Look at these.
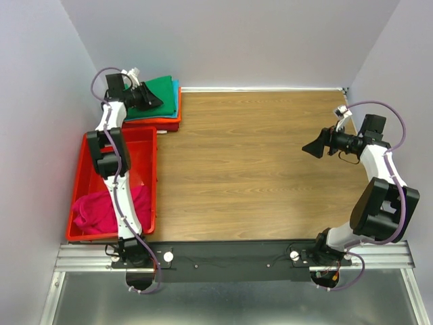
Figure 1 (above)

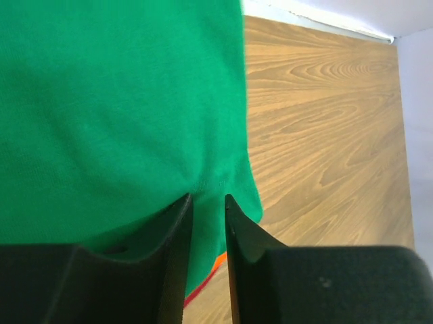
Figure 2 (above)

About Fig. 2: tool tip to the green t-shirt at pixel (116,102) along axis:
0.016 m
